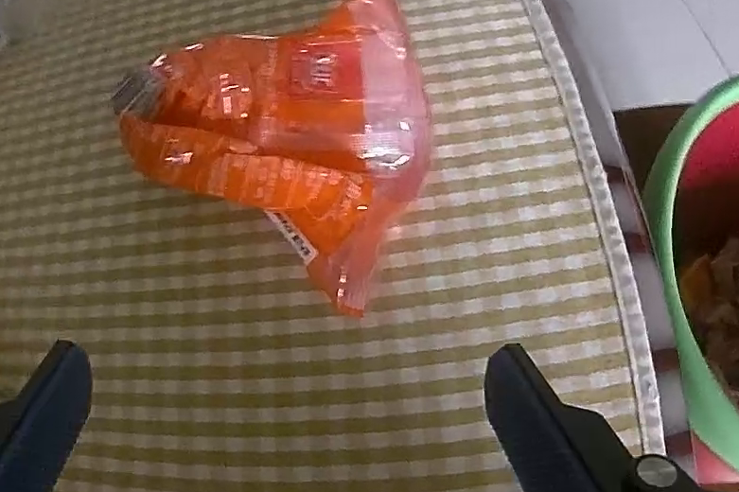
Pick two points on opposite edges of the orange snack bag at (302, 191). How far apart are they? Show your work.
True size ≈ 10.1 cm
Opposite edges: (246, 35), (346, 313)
Size in the image = sqrt((346 - 246)^2 + (313 - 35)^2) = 295 px
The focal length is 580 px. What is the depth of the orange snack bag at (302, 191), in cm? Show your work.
Depth = focal length * true size / size in the image = 580 * 10.1 / 295 = 19.9 cm
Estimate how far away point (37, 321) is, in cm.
22.8
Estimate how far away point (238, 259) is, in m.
0.217
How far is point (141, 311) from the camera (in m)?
0.217
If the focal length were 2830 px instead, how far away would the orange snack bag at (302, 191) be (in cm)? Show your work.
Depth = focal length * true size / size in the image = 2830 * 10.1 / 295 = 96.9 cm
